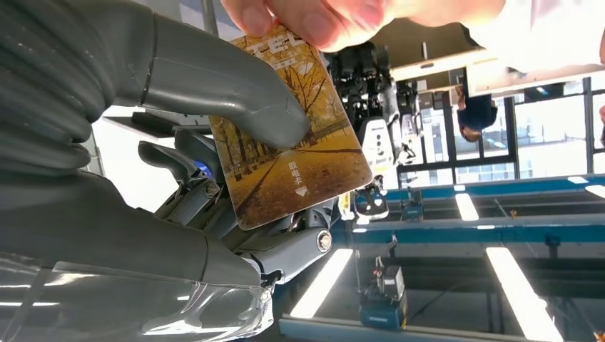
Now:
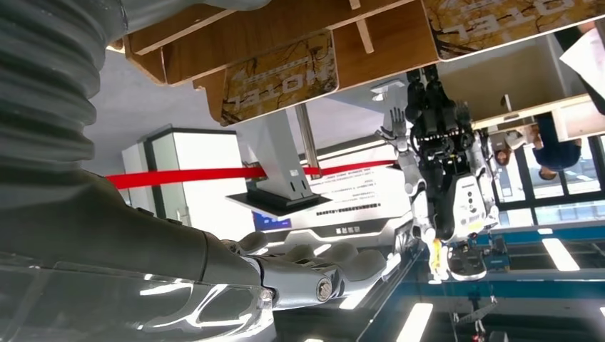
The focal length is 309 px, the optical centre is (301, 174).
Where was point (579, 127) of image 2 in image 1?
[487, 84]
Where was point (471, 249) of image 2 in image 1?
[377, 191]
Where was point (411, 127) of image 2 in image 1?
[327, 65]
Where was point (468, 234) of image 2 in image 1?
[374, 176]
